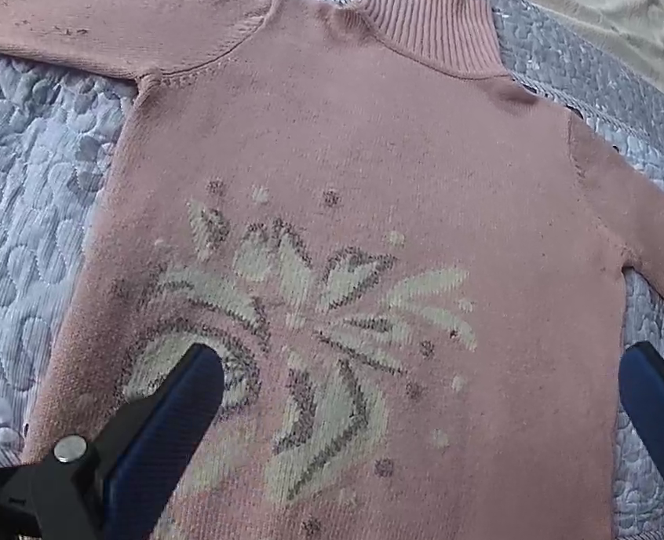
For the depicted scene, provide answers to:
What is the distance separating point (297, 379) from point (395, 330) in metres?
0.079

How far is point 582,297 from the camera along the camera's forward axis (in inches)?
15.03

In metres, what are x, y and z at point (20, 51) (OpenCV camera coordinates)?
(-0.246, -0.151, 0.282)

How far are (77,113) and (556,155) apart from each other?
1.448 feet

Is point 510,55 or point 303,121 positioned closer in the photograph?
point 303,121

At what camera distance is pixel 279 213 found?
0.333 m

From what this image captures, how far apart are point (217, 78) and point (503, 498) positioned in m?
0.383

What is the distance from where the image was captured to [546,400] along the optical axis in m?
0.340

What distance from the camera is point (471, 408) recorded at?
325mm

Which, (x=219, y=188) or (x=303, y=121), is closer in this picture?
(x=219, y=188)

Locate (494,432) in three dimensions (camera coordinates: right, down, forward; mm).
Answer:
(113, 121, 323)

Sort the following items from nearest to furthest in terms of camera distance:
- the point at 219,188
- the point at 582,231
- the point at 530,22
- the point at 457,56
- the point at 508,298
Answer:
1. the point at 219,188
2. the point at 508,298
3. the point at 582,231
4. the point at 457,56
5. the point at 530,22

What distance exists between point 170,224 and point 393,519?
0.233 metres

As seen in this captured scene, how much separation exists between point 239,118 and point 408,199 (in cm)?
14.7

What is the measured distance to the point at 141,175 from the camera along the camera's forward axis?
0.969 ft

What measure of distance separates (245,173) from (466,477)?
0.263 meters

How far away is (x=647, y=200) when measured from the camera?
469mm

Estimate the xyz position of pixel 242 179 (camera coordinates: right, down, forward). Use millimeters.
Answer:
(-64, -62, 331)

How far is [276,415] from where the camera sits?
0.923 ft

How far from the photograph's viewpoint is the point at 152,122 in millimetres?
312

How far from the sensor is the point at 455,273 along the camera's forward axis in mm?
361

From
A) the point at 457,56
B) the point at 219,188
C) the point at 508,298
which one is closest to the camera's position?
the point at 219,188
